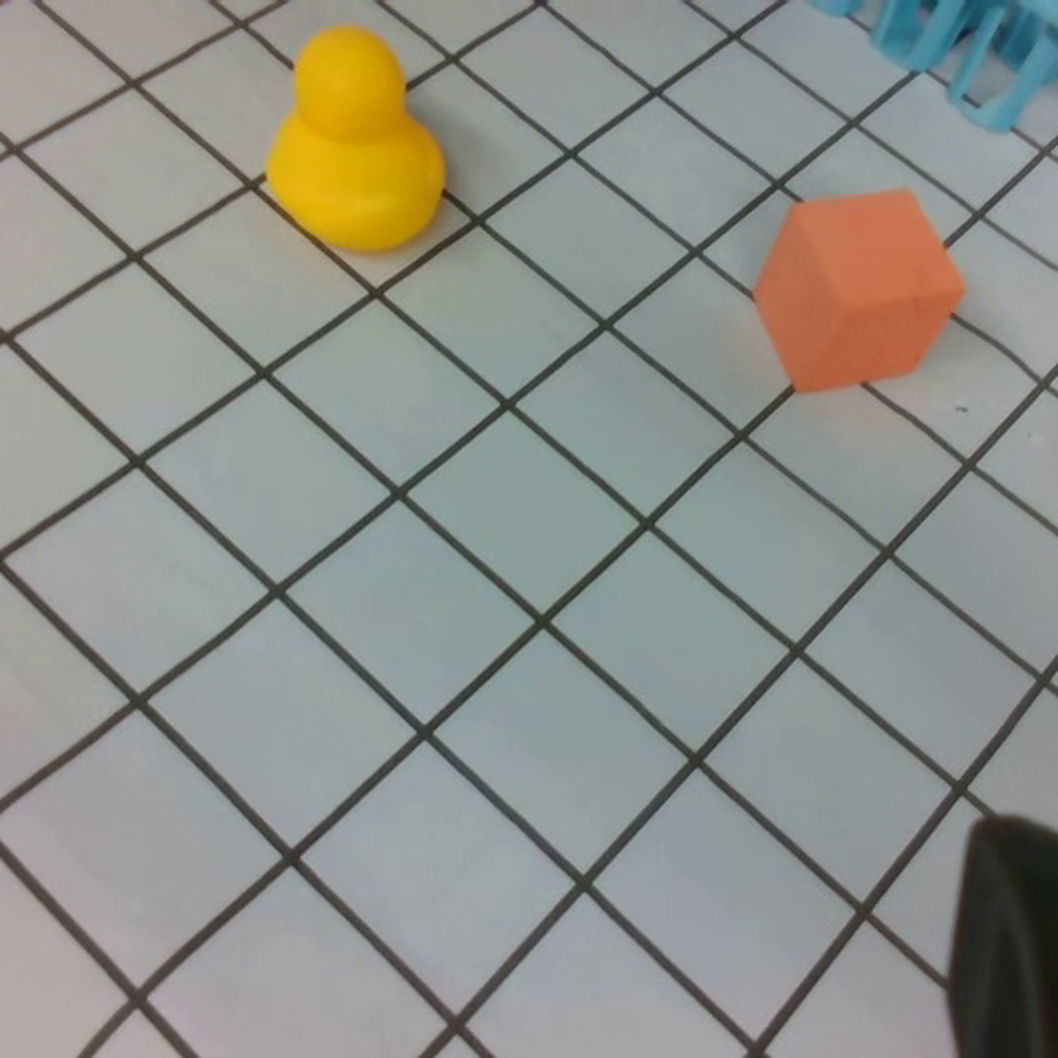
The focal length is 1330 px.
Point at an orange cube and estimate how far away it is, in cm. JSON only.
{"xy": [860, 289], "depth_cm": 34.5}
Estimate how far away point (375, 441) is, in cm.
34.4
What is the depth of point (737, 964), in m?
0.291
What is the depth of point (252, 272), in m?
0.364
